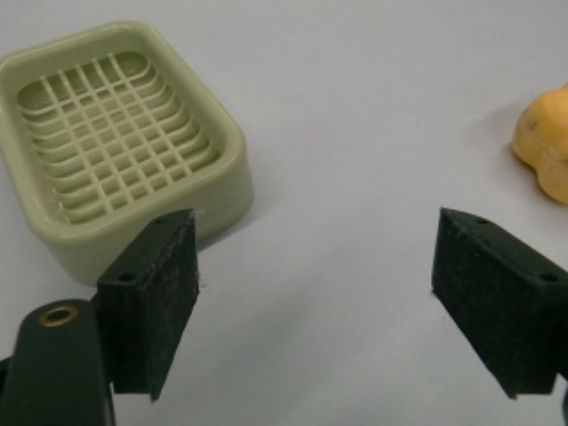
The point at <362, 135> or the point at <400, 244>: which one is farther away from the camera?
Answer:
the point at <362, 135>
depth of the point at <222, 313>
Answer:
about 0.147m
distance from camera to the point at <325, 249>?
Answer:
about 0.164m
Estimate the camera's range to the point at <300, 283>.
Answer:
about 0.155m
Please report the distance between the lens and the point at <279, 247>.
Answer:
about 0.163m
